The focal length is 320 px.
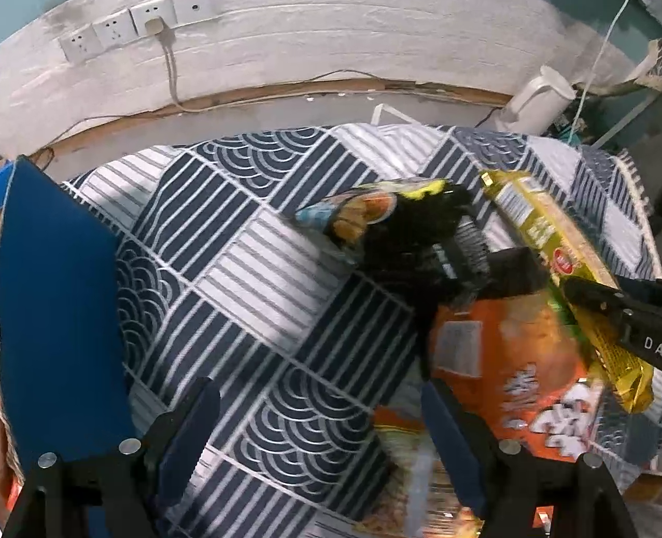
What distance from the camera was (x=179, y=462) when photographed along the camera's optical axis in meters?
0.070

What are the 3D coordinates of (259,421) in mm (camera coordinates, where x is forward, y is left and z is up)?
(170, 42, -89)

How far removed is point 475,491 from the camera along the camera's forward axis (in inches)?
2.37

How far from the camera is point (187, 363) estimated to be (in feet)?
0.553

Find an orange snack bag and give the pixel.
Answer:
(518, 362)

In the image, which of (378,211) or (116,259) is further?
(116,259)

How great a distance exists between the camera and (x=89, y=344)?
0.134m

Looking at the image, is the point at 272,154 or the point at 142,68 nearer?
the point at 272,154

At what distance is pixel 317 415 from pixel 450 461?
0.383 ft

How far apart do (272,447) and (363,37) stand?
2.535ft

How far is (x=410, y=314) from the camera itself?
8.51 inches

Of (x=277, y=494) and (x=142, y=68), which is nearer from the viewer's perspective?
(x=277, y=494)

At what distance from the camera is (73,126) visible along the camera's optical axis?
1.859ft

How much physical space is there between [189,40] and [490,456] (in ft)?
2.492

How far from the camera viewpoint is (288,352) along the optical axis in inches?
7.42

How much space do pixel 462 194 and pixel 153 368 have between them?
20.8cm

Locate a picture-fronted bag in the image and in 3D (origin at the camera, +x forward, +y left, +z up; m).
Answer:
(352, 217), at (0.153, -0.011, 0.025)

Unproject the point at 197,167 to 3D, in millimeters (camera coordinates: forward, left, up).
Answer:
(201, 92, 73)

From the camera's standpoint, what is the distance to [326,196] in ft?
0.712
